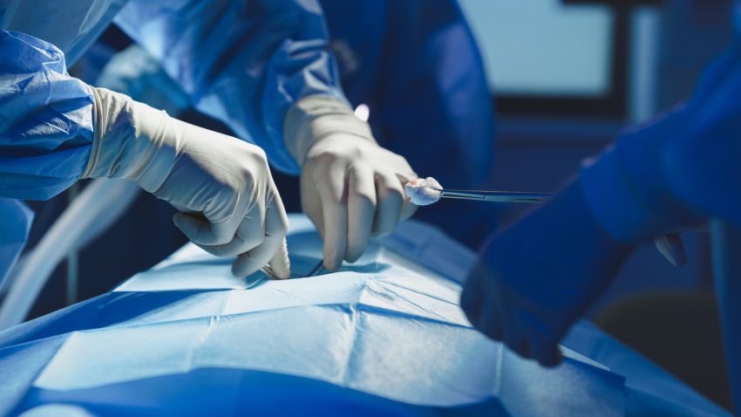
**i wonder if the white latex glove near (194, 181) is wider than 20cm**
Nope.

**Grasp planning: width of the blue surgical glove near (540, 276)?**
About 8.6cm.

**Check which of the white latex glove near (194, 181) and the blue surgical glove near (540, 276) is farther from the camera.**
The white latex glove.

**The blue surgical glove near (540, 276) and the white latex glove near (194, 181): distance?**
About 36.1cm.

